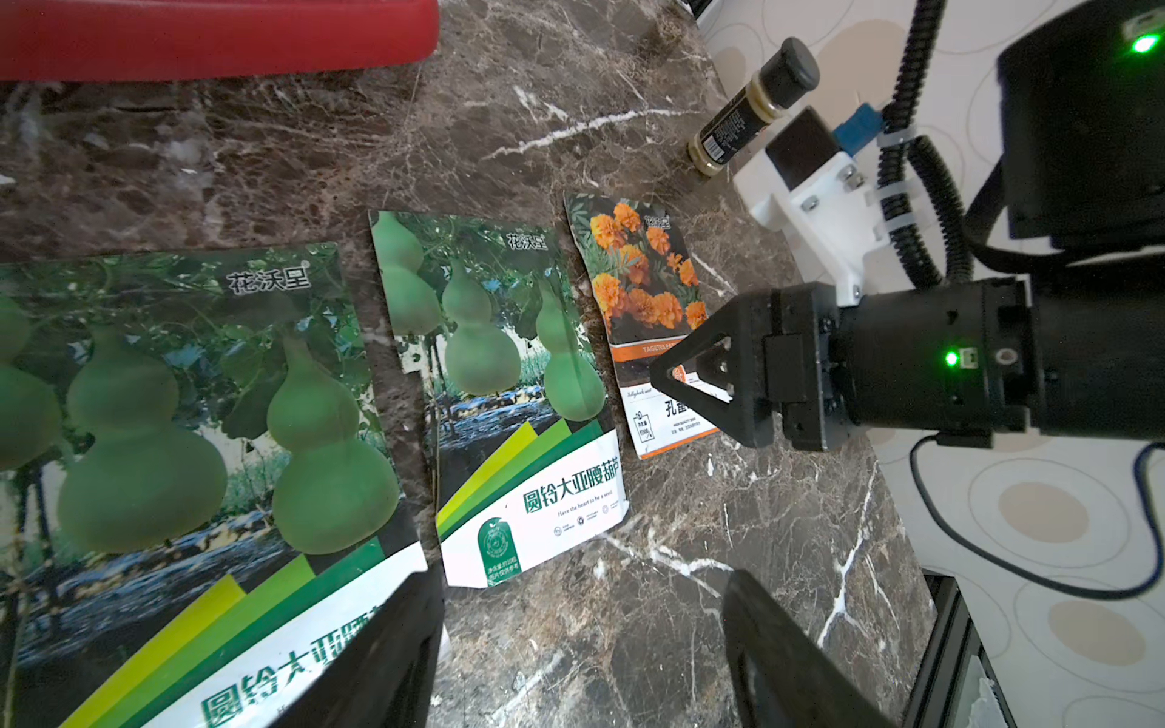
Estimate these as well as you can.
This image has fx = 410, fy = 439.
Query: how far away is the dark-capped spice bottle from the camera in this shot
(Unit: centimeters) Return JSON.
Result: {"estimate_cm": 33.3}
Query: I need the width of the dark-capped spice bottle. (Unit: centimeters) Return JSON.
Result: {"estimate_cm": 3.5}
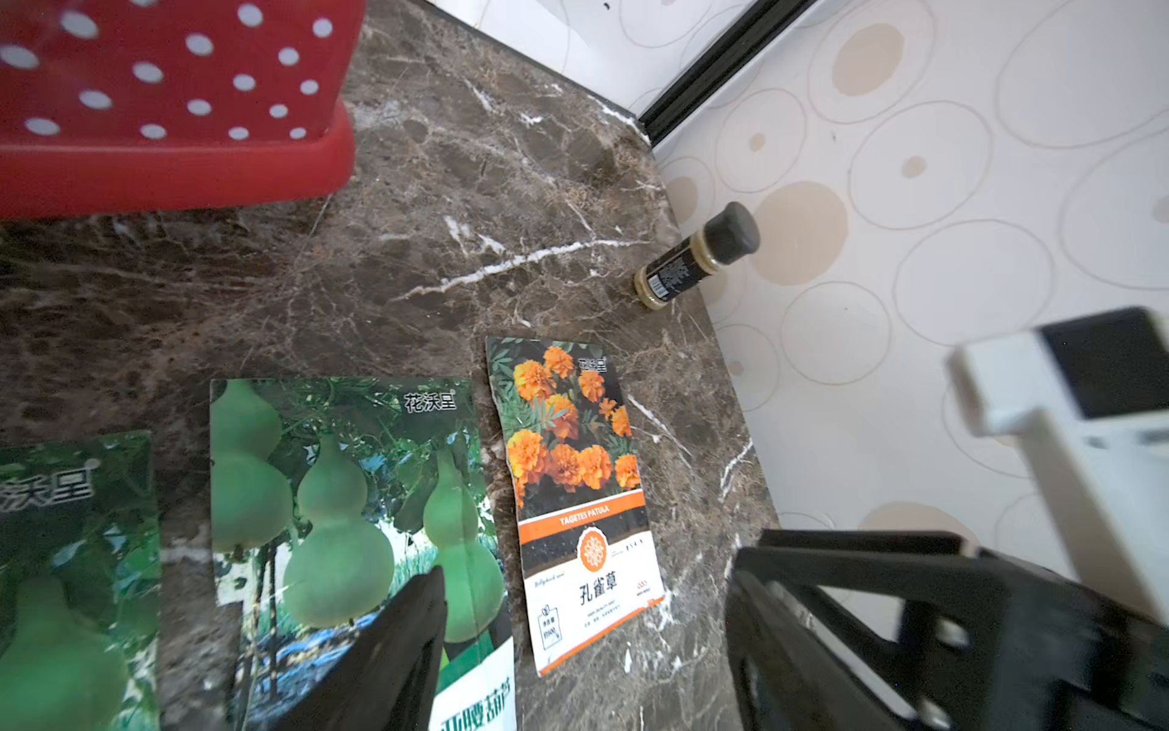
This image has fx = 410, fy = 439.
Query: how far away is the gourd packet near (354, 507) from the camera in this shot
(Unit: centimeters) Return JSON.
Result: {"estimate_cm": 17.7}
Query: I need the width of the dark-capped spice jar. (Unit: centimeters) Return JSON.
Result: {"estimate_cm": 3.5}
